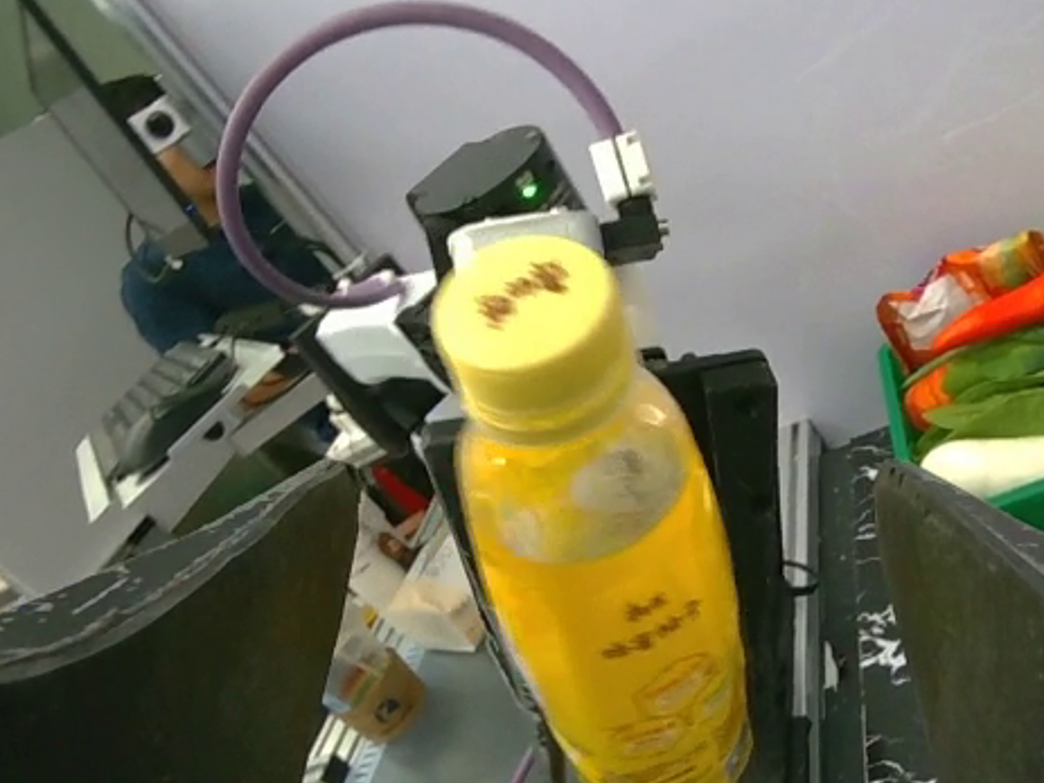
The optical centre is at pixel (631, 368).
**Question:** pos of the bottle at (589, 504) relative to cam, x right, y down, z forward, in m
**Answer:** (-0.007, 0.024, 0.157)

